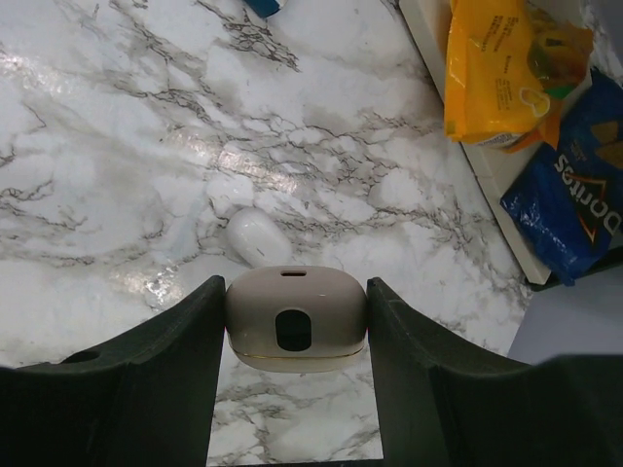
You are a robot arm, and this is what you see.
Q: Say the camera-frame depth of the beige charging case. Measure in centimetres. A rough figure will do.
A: 13 centimetres
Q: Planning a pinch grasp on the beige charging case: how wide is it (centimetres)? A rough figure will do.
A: 5 centimetres
